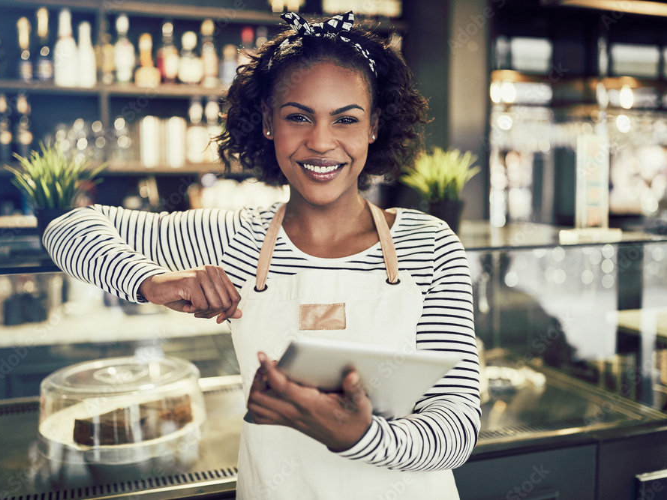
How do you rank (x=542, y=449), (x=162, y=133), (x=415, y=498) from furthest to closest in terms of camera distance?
(x=162, y=133)
(x=542, y=449)
(x=415, y=498)

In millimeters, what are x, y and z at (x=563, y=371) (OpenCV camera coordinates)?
(678, 358, 1776)

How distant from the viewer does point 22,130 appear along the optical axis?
9.40 feet

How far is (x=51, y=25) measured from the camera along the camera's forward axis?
113 inches

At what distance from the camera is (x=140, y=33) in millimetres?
3108

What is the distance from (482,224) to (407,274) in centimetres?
101

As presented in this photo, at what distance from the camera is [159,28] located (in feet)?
10.2

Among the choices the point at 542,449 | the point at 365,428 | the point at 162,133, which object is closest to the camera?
the point at 365,428

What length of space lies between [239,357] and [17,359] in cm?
59

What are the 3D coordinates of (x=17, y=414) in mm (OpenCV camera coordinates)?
(-742, 388, 1383)

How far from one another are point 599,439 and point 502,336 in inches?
17.5

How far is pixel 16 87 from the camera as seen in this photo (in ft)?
9.06

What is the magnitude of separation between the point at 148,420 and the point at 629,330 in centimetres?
126

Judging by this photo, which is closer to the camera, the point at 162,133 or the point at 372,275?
the point at 372,275

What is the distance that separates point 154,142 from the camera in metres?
3.04

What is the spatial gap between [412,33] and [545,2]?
0.85m

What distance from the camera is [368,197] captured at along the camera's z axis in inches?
135

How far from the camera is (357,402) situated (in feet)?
2.67

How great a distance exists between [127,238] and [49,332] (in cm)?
38

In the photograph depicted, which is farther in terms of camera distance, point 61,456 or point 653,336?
point 653,336

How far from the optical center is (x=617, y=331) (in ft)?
5.44

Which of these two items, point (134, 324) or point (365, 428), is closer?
point (365, 428)

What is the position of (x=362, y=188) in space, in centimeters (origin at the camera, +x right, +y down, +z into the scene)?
(6, -14, 135)
